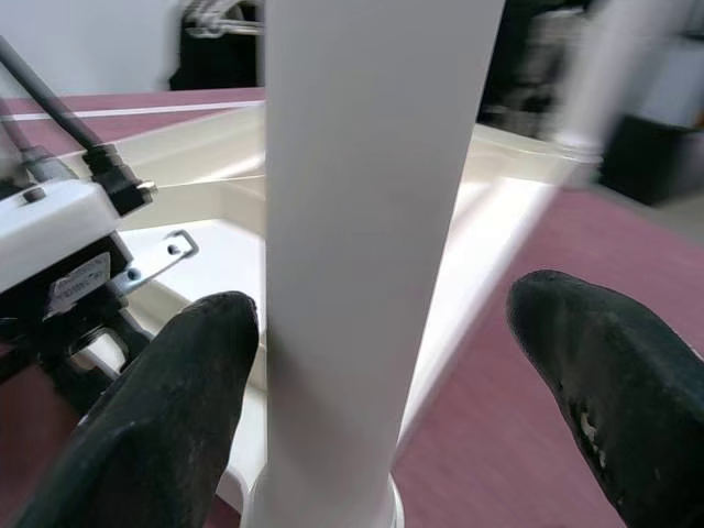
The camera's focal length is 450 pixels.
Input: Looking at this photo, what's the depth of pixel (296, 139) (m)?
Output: 0.072 m
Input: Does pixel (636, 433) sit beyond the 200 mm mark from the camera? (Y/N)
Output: N
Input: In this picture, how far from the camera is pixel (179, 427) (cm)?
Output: 6.1 cm
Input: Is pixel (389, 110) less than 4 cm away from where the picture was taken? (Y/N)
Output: N
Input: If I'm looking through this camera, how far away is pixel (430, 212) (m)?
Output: 0.076 m
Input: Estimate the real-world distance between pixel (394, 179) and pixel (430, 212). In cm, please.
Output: 0.9 cm
